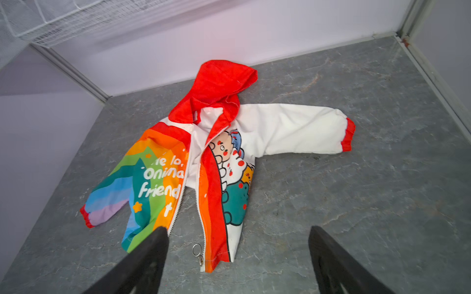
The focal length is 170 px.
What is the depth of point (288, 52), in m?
0.580
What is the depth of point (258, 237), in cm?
32.4
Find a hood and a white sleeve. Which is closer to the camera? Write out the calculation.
Hood: pixel (224, 78), depth ≈ 55.9 cm
White sleeve: pixel (280, 128), depth ≈ 40.6 cm
Depths: 40.6 < 55.9
Closer: white sleeve
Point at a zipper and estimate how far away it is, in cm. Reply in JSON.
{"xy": [197, 190], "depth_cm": 37.8}
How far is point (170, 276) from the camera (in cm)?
33.4
